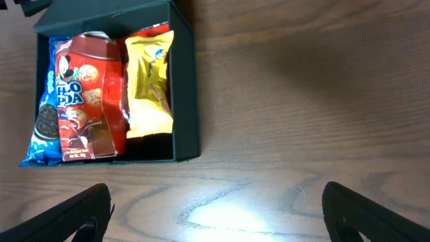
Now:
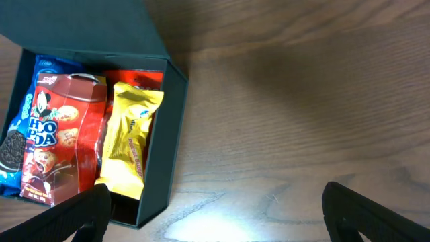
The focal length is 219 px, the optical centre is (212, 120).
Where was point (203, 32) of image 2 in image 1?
[234, 16]
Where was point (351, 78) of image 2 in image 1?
[397, 67]
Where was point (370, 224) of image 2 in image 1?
on the gripper
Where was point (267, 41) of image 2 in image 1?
[303, 26]
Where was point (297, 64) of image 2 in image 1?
[334, 52]
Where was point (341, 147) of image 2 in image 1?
[379, 142]
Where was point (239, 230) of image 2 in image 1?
[262, 221]
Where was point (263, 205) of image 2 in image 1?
[288, 197]
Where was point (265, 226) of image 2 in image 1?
[290, 218]
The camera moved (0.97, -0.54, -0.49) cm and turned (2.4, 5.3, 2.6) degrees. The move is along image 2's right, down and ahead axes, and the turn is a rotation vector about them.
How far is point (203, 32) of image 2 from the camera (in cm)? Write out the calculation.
Match in image 1: (234, 16)
Lens distortion: small
With the camera's turn undone = (234, 16) rotated by (-2.4, -5.3, -2.6) degrees = (209, 27)
Shift in x = 209 - 203 = 6 px, too small to triangulate
Estimated depth ≈ 31.8 cm
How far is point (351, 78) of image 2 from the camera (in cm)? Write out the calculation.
Match in image 1: (397, 67)
Lens distortion: small
With the camera's turn undone = (397, 67) rotated by (-2.4, -5.3, -2.6) degrees = (361, 73)
Shift in x = 361 - 351 = 10 px
Pixels from centre = 361 - 212 = 149 px
Depth = (focal length · move right - pixels from centre · move ahead) / shift = (219 · 0.97 - 149 · (-0.49)) / 10 = (212.43 - (-73.01)) / 10 = 285.44 / 10 = 28.5 cm
